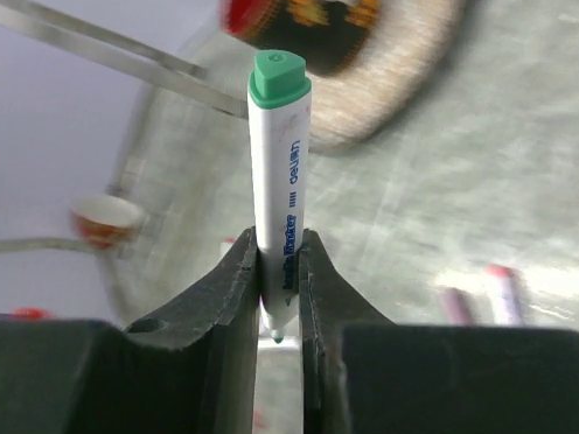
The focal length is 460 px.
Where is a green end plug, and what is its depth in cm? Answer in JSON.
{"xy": [277, 78], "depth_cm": 8.9}
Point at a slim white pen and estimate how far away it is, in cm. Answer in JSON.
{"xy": [279, 163], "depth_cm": 10.3}
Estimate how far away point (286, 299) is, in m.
0.138
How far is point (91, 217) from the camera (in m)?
0.741
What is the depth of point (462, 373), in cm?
3.2
